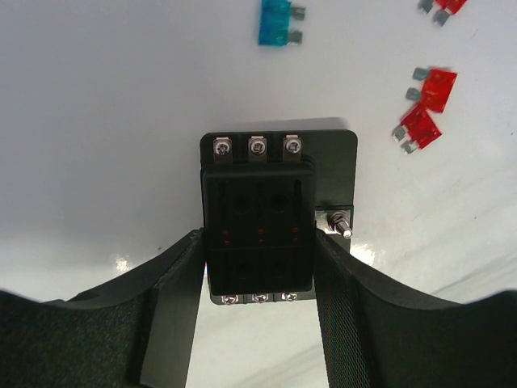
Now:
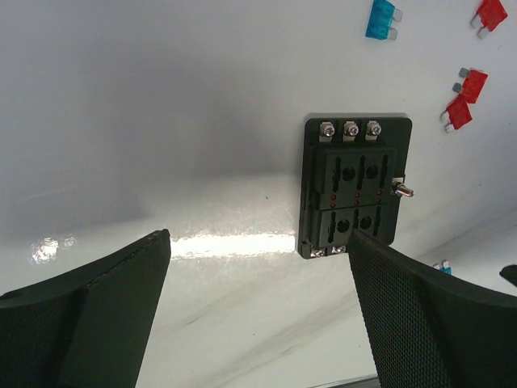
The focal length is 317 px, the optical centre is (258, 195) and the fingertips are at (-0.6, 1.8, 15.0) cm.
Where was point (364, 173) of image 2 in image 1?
[267, 203]
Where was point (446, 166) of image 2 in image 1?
[416, 195]
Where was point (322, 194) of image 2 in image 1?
[208, 229]
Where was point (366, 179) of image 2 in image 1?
[270, 211]
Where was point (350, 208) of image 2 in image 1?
[252, 249]
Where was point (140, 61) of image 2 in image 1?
out of view
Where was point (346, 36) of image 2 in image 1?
[231, 48]
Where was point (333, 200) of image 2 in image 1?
[225, 237]
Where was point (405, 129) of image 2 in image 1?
[346, 145]
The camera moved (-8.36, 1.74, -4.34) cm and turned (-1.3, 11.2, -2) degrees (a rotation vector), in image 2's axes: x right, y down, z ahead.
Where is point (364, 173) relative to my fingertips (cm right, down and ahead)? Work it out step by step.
In image 1: (267, 203)
Lens distortion: small
Corrected for the turn = (267, 203) rotated by (1.3, -11.2, 2) degrees = (204, 195)
Shift in x = 204 − 364 = -160 px
Pixels from centre = 204 − 258 = -54 px
Depth = (focal length × move right − pixels from centre × move ahead) / shift = (317 × (-8.36) − (-54) × (-4.34)) / (-160) = (-2650.12 − 234.36) / (-160) = -2884.48 / (-160) = 18.0 cm
Right of the camera = (x − centre x) × depth / focal length = (364 − 258) × 18.0 / 317 = 6.0 cm
Down from the camera = (y − centre y) × depth / focal length = (173 − 195) × 18.0 / 317 = -1.2 cm
Offset = (right, down, depth) − fingertips = (6.0, -1.2, 18.0) − (-0.6, 1.8, 15.0) = (6.6, -3.0, 3.0) cm
Between the fingers? no
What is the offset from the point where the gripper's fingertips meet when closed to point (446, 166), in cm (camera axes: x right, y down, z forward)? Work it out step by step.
In image 1: (416, 195)
Lens distortion: small
Corrected for the turn = (416, 195) rotated by (1.3, -11.2, 2) degrees = (345, 192)
Shift in x = 345 − 446 = -101 px
Pixels from centre = 345 − 258 = 87 px
Depth = (focal length × move right − pixels from centre × move ahead) / shift = (317 × (-8.36) − 87 × (-4.34)) / (-101) = (-2650.12 − (-377.58)) / (-101) = -2272.54 / (-101) = 22.5 cm
Right of the camera ≈ 13.5 cm
Down from the camera ≈ -2.1 cm
Offset = (right, down, depth) − fingertips = (13.5, -2.1, 22.5) − (-0.6, 1.8, 15.0) = (14.1, -3.9, 7.5) cm
Between the fingers? no
